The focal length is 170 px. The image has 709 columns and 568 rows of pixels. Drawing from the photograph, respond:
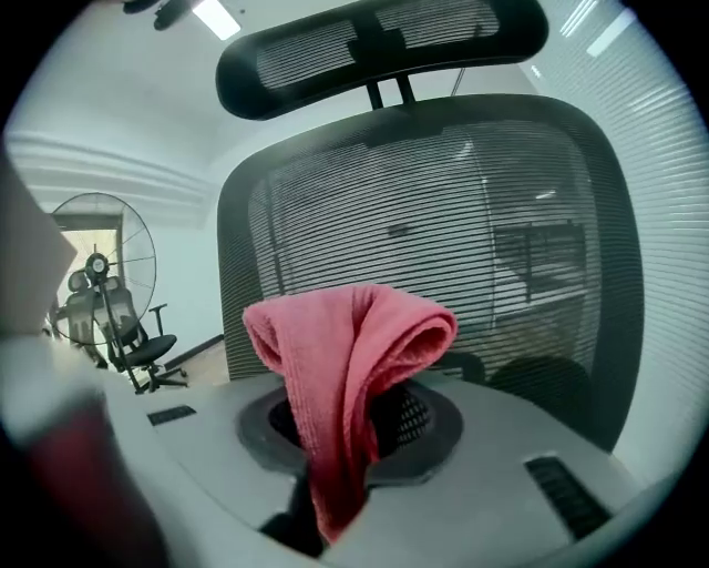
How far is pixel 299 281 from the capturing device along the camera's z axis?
16.1cm

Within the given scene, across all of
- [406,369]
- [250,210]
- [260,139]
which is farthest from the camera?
[260,139]

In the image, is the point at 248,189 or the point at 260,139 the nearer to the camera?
the point at 248,189

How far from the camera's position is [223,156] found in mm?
1575

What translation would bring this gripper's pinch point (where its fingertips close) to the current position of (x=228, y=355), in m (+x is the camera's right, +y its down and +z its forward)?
(-0.136, 0.034, 0.044)

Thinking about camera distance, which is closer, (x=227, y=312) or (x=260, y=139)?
(x=227, y=312)

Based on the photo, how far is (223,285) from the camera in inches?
6.76

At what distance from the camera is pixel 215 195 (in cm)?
163.9

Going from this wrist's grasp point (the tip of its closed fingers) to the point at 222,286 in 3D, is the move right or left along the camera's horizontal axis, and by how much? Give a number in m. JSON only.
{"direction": "left", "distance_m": 0.157}

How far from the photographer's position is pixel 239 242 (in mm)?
184

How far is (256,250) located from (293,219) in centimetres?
5.9

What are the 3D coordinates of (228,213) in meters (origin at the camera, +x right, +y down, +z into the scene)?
(-0.178, -0.090, 0.191)

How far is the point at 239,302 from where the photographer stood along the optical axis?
6.67 inches

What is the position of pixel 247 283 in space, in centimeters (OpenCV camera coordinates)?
(-12.6, 0.6, 17.3)

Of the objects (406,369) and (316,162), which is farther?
(316,162)

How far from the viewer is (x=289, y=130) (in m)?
1.378

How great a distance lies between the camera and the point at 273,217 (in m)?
0.177

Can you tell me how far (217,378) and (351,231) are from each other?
1837 mm

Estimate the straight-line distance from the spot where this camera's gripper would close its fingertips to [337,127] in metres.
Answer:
0.253

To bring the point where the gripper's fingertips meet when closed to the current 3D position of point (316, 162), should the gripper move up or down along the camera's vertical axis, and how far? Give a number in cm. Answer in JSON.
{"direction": "up", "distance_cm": 18.8}

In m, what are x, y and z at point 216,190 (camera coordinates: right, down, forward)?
(-1.804, -1.135, 1.627)

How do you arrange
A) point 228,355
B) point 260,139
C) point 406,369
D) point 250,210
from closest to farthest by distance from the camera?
point 406,369
point 228,355
point 250,210
point 260,139

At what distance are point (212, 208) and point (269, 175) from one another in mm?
2408

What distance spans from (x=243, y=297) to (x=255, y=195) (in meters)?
0.134

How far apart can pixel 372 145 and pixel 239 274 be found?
212mm

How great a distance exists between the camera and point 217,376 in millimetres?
1133

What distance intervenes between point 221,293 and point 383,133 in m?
0.266
